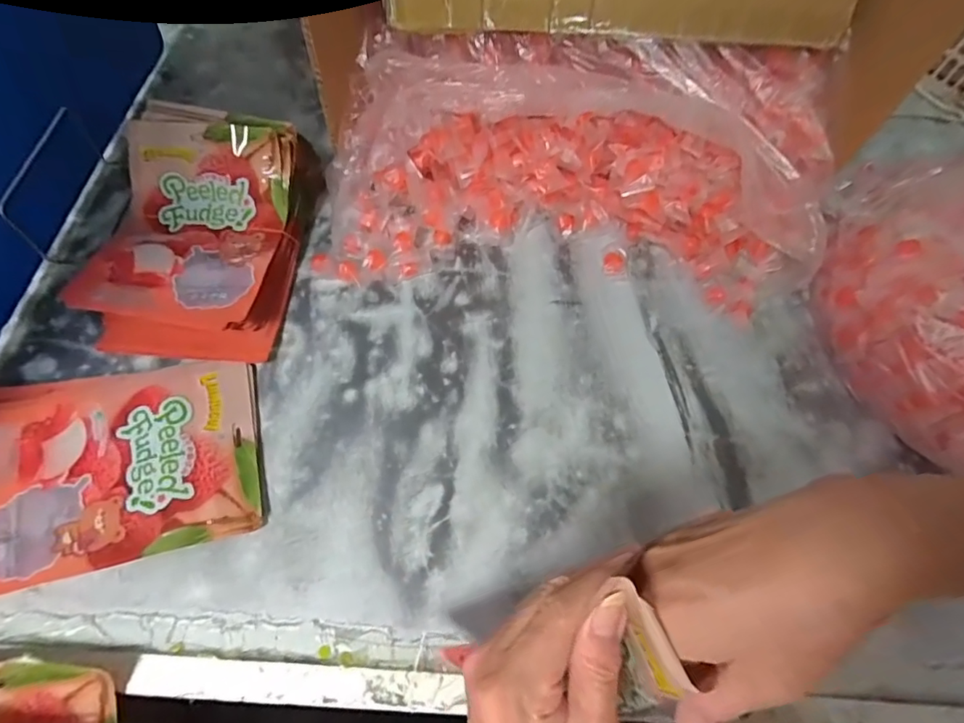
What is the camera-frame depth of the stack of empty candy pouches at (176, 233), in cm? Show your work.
Opposite edges: (186, 104), (186, 359)
True size across the view ≈ 24.7 cm
Size in pixels = 359 - 104 = 255 px
Focal length ≈ 500 px
Depth = focal length · true size / size in pixels = 500 · 24.7 / 255 = 48.4 cm
